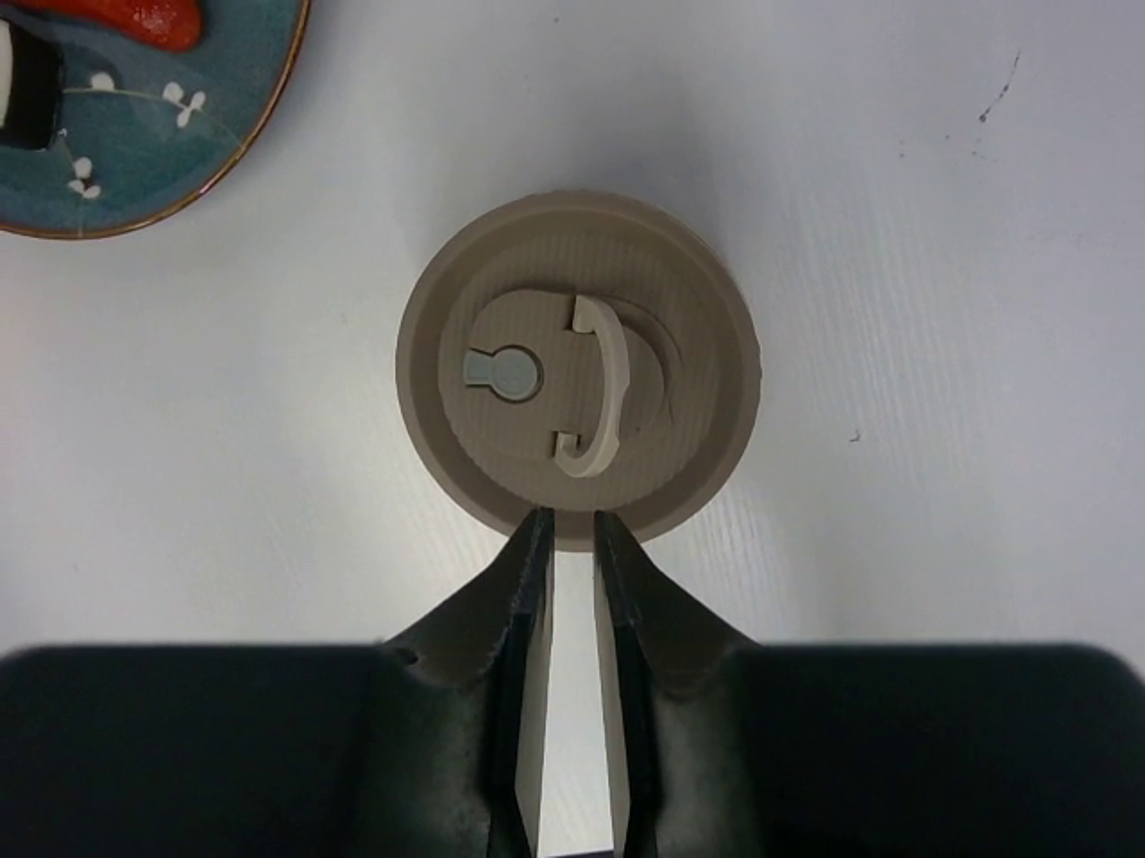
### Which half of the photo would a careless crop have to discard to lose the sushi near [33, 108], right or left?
left

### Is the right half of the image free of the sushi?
yes

